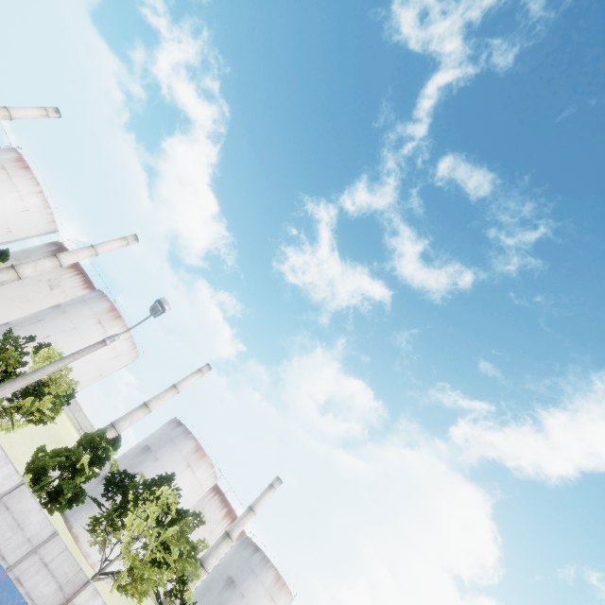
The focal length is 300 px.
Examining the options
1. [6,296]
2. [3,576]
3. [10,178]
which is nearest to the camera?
[3,576]

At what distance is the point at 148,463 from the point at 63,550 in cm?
3250

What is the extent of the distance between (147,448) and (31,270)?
29965 mm

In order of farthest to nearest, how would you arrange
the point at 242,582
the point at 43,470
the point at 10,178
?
the point at 242,582, the point at 10,178, the point at 43,470

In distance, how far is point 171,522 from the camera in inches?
776

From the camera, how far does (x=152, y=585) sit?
19.6 m

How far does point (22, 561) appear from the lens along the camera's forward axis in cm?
1431

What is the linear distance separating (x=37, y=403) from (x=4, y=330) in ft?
102

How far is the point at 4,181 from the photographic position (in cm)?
4209

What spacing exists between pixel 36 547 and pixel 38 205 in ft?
158

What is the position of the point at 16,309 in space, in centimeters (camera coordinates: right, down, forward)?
(-6387, 158, 6756)

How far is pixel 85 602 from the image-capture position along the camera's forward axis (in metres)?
15.2

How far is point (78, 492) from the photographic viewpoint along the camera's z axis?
2022 cm

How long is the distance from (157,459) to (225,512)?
48011 millimetres

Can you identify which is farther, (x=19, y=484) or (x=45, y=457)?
(x=45, y=457)

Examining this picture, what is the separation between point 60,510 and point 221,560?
45669 millimetres

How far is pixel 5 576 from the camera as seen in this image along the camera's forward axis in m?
12.3

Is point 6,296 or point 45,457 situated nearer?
point 45,457

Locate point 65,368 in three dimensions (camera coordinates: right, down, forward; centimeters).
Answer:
(-1484, 412, 1895)

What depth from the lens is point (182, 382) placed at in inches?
1967

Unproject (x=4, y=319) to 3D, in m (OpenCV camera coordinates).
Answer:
(-65.01, 3.81, 65.94)

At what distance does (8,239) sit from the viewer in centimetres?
4581

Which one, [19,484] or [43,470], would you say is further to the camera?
[43,470]
